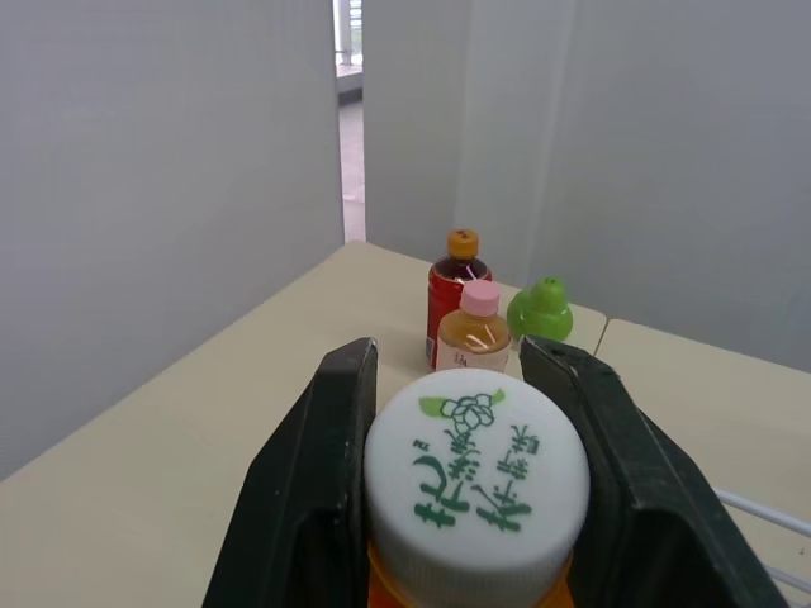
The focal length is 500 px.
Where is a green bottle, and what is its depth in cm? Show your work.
Position in the image: (539, 310)
Endpoints: (508, 309), (569, 309)
Size in the image = 569 − 508 = 61 px
True size ≈ 6.3 cm
Depth = focal length × true size ÷ size in the image = 500 × 6.3 ÷ 61 = 51.6 cm
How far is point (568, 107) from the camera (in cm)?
91.5
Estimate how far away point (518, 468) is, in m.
0.065
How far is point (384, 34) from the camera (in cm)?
76.0
